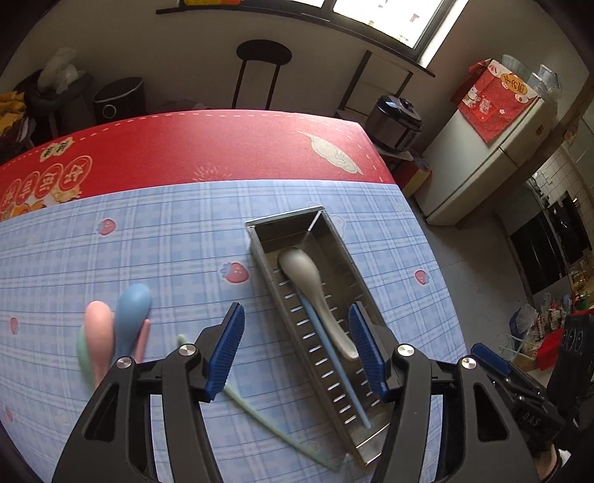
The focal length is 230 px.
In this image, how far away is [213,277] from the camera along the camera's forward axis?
0.228 m

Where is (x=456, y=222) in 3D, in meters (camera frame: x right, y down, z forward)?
(1.381, -0.212, 1.595)

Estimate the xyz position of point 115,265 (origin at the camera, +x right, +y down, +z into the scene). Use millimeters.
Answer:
(-200, 21, 197)

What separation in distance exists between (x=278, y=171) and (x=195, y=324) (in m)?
0.238

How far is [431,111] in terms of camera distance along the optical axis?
1.218 metres

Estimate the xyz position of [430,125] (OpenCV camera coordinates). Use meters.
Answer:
(1.034, -0.932, 1.344)

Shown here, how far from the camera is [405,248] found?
326 mm

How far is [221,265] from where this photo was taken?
23.6 cm

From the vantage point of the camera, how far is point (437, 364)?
0.222 ft

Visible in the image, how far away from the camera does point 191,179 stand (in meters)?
0.278

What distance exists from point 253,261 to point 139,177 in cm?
20.7

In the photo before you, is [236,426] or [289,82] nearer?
[236,426]

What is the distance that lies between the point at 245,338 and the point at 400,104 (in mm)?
1185

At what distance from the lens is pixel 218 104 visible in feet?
3.032

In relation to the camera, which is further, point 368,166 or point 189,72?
point 189,72

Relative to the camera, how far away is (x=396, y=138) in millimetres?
957

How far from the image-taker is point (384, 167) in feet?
1.379

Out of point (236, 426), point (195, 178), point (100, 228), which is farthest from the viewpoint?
point (195, 178)

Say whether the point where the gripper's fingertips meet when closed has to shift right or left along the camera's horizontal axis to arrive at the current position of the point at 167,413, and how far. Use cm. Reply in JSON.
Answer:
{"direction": "left", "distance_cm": 3.5}

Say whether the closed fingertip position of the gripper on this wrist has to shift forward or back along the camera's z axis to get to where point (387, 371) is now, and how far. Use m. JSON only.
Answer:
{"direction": "back", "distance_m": 0.064}

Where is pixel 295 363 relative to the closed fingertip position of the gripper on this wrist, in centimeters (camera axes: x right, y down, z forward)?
(0.0, 8.2, 7.8)

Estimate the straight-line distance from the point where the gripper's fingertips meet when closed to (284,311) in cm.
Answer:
6.7

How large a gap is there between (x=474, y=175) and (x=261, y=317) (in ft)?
5.060

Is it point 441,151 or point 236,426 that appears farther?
point 441,151

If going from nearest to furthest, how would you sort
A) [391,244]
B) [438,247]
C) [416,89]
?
[391,244], [416,89], [438,247]

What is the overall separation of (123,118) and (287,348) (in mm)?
1037

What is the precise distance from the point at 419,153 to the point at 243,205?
1.801m
